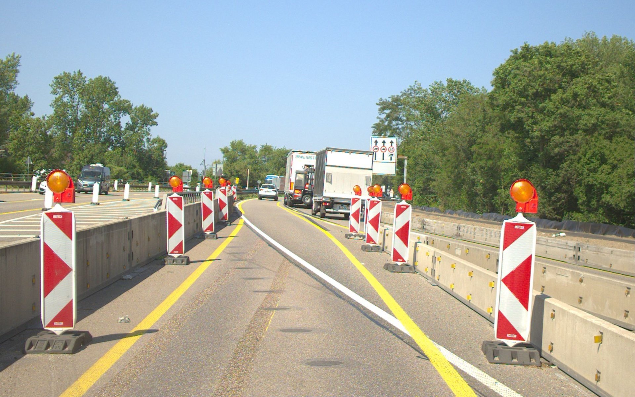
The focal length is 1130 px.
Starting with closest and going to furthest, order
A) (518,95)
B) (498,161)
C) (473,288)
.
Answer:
(473,288) → (518,95) → (498,161)

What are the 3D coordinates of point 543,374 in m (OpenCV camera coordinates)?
(1.85, 1.44, 9.18)

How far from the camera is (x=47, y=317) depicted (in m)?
9.94

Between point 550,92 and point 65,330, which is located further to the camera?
point 550,92

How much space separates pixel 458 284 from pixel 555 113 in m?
49.3

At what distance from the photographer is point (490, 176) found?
251 feet

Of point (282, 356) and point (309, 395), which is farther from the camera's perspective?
point (282, 356)

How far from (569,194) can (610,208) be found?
12111 mm

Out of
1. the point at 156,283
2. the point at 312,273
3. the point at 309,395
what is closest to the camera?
the point at 309,395

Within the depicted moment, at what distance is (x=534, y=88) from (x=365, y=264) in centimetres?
4546

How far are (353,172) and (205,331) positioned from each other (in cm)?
4212

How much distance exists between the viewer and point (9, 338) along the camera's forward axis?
1013 cm

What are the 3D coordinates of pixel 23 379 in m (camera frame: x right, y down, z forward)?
(-2.21, 1.39, 8.57)

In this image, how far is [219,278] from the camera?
16974 millimetres

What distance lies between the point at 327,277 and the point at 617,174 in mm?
37906

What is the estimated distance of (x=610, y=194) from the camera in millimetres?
53684

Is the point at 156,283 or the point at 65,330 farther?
the point at 156,283

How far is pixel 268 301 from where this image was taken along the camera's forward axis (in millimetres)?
13814

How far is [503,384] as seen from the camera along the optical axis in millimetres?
8532

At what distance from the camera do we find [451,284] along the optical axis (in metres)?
16.5

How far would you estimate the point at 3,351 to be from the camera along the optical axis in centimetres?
989

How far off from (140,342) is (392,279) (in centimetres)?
777

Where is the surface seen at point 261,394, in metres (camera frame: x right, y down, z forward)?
(-0.38, 1.39, 7.94)
